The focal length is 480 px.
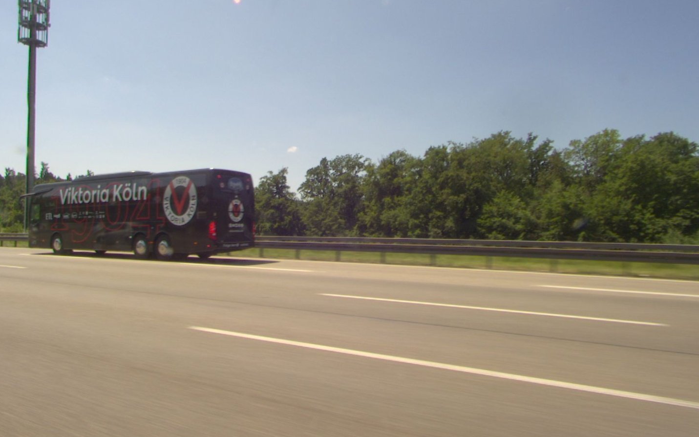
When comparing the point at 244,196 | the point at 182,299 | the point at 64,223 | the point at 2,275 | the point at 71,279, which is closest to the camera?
the point at 182,299

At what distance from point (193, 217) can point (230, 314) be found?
1072 cm

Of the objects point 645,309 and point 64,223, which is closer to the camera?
point 645,309

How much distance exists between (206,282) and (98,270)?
18.3 feet

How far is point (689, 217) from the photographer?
71075 millimetres

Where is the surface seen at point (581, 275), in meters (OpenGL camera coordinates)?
(6.89, -1.65, -14.84)

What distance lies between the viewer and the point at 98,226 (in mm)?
20682

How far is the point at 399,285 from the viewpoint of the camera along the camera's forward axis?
11.8 metres

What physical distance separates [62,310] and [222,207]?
9.20 metres

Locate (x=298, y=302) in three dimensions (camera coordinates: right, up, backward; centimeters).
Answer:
(-101, -156, -924)

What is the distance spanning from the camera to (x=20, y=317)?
758 centimetres

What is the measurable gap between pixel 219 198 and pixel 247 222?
1.48 meters

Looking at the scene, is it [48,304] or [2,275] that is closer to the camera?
[48,304]

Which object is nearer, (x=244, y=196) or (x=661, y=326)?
(x=661, y=326)

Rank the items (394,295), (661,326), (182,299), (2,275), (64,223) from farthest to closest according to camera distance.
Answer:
(64,223), (2,275), (394,295), (182,299), (661,326)

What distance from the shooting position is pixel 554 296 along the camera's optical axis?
10.3 metres

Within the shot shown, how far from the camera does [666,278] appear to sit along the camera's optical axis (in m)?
14.4

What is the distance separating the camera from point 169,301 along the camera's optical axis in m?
9.14

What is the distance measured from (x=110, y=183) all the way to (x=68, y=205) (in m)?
3.28

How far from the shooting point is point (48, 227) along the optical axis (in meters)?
22.3

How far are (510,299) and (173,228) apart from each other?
1321 centimetres

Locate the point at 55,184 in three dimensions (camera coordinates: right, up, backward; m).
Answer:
(-14.36, 1.62, -22.53)

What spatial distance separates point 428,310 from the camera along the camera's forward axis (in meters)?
8.39
